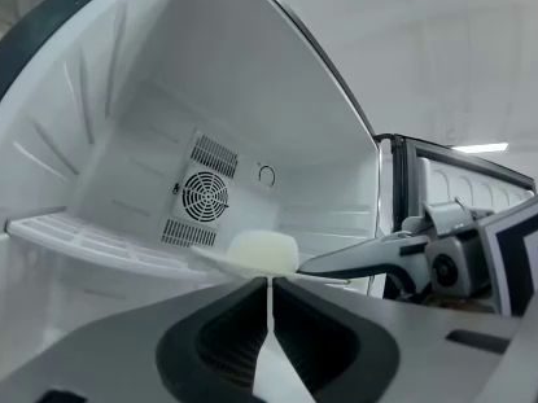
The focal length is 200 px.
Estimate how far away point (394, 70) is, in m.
2.294
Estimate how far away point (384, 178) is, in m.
0.305
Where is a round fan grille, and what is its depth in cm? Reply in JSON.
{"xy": [204, 191], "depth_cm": 30.4}
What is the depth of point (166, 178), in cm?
27.0
